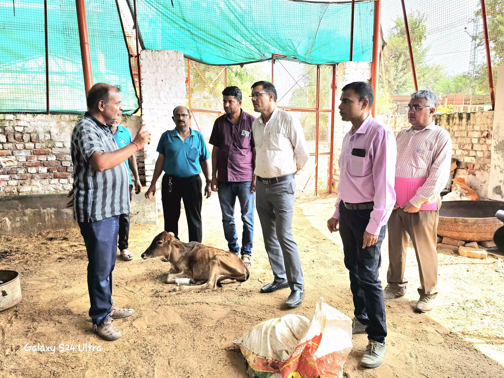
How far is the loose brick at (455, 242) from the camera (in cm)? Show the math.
Edge pixels: (442, 239), (464, 245)
Real span ≈ 34.3 cm
Span in the image = √((464 - 442)² + (245 - 239)²) = 23 px
Focal length ≈ 360 px
Distance = focal length · real span / span in the image = 360 · 34.3 / 23 = 536.9 cm
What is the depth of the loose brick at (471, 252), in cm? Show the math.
Edge pixels: (458, 250), (487, 254)
Real span ≈ 39.7 cm
Span in the image = √((487 - 458)² + (254 - 250)²) = 29 px
Distance = focal length · real span / span in the image = 360 · 39.7 / 29 = 492.8 cm
